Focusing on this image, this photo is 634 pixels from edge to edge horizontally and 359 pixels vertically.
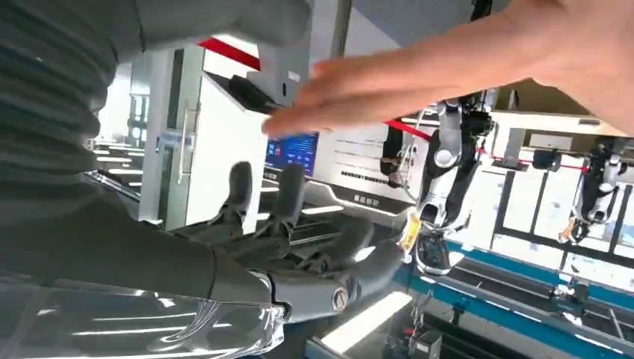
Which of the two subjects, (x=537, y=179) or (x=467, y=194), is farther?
(x=537, y=179)

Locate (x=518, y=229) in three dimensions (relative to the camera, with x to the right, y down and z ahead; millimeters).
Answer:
(4581, 1093, 7318)

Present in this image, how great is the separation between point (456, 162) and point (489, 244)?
23.804 feet

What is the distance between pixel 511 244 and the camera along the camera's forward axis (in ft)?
24.268

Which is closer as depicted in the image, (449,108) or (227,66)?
(449,108)

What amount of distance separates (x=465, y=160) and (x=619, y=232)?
705.2 centimetres

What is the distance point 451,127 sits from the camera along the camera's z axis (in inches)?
59.84

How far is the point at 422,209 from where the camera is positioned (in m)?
1.616

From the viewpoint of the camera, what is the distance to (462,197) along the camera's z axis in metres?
1.651

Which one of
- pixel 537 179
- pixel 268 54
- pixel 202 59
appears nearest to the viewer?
pixel 268 54

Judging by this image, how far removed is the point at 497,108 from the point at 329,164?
7520mm

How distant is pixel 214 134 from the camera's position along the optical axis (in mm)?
3335

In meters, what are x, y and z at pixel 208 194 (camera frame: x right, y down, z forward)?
(-1.165, 0.129, 3.456)

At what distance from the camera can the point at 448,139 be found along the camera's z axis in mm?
1517

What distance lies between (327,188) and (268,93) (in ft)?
27.393

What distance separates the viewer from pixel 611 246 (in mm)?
6363

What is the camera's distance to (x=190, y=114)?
317.4cm

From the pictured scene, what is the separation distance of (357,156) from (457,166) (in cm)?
735.0

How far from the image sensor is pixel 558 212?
6848mm

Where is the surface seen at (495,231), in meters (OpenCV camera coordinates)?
(4.216, 1.172, 7.625)

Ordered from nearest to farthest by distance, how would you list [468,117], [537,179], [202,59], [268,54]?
[268,54] < [468,117] < [202,59] < [537,179]

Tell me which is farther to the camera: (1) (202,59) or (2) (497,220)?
(2) (497,220)

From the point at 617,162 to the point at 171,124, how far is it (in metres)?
4.532
